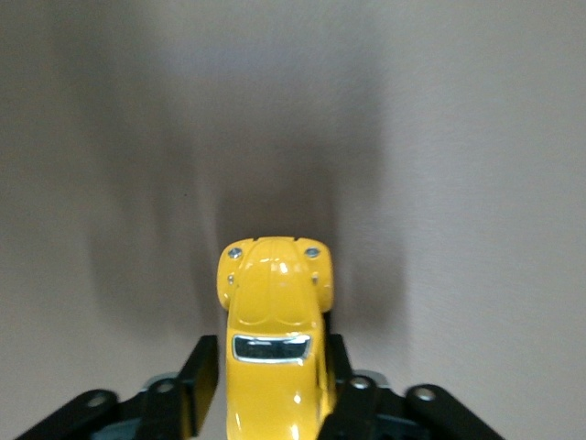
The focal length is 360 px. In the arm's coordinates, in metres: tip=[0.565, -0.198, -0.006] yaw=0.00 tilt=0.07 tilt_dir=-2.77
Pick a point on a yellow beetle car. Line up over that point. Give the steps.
Yellow beetle car: at (275, 322)
Going straight down, the gripper lands at: (271, 350)
Error right in the picture ≈ 0.005 m
Error up in the picture ≈ 0.025 m
Picture right, in the arm's axes = (cos(yaw), sin(yaw)) = (cos(0.00), sin(0.00)) = (1.000, 0.000)
Picture up, in the arm's axes = (-sin(yaw), cos(yaw)) = (0.000, 1.000)
Move = error right · picture right + error up · picture up = 0.005 · (1.000, 0.000) + 0.025 · (0.000, 1.000) = (0.005, 0.025) m
Target = tip + move = (0.565, -0.198) + (0.005, 0.025) = (0.570, -0.173) m
Length of the move = √(0.005² + 0.025²) = 0.025 m
Lined up before moving (within 0.02 m)? 0.025 ≥ 0.02, so no
